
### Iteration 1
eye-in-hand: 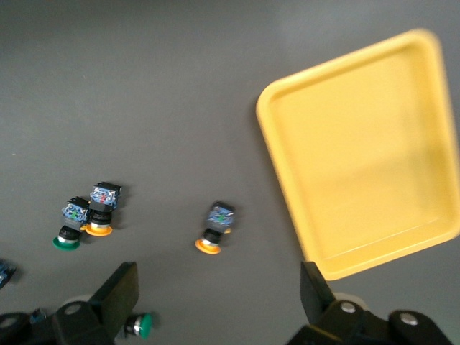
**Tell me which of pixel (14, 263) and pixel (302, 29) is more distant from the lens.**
pixel (14, 263)


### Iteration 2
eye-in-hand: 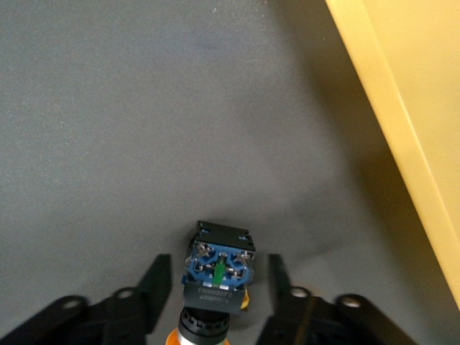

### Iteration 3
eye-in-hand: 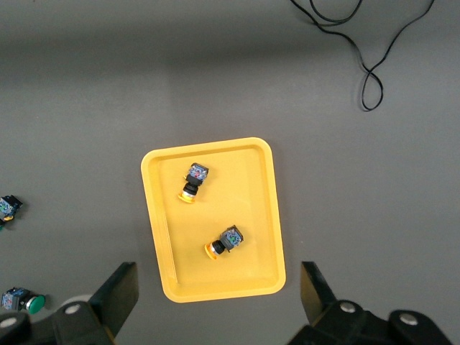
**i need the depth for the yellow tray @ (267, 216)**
around 59.6 cm


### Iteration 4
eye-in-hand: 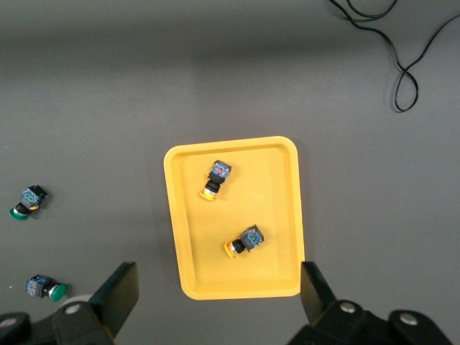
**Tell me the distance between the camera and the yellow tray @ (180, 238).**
around 58.4 cm

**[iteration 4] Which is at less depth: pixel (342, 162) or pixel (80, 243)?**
pixel (342, 162)

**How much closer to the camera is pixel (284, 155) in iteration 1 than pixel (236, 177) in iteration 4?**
14.6 cm

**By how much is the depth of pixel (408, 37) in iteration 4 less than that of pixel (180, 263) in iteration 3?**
10.7 cm

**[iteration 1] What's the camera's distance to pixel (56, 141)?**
around 41.9 cm

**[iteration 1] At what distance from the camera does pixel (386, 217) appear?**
around 46.6 cm

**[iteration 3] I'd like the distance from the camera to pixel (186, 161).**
around 58.5 cm

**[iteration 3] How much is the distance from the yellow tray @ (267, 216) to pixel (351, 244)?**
around 19.2 cm

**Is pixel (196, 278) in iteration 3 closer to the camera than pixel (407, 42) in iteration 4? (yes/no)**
no

